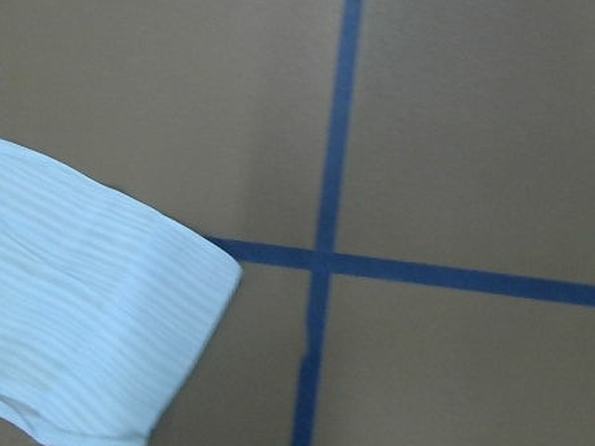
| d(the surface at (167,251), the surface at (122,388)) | 6.8 cm |
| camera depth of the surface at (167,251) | 31.0 cm |
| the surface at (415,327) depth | 29.6 cm |
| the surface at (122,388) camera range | 30.4 cm |
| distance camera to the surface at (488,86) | 30.3 cm |
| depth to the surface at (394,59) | 31.0 cm |
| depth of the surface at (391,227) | 30.2 cm |
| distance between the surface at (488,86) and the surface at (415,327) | 12.4 cm |
